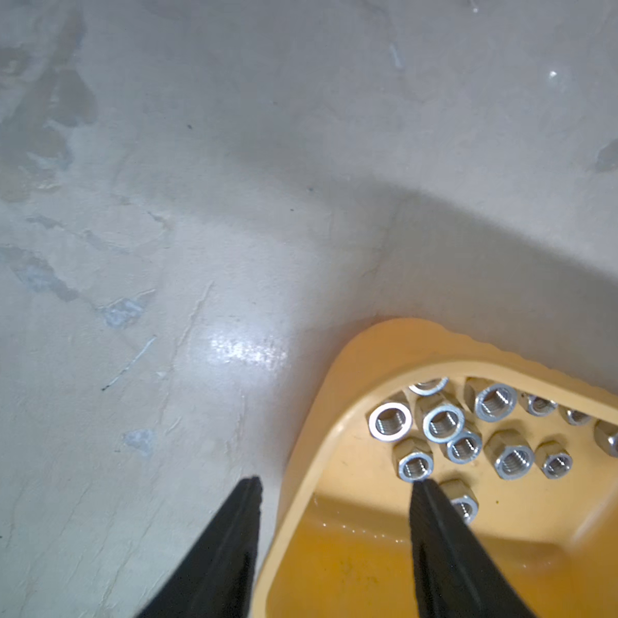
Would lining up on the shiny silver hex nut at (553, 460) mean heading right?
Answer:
yes
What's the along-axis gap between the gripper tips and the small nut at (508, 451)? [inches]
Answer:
3.0 in
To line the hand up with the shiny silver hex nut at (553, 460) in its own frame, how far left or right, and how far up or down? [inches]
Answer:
right 5.2 in; down 3.6 in
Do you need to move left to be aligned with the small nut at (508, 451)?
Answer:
no
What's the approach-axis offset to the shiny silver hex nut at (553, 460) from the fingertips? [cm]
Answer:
8.6 cm
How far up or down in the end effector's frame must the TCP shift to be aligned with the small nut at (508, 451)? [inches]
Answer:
down 2.8 in
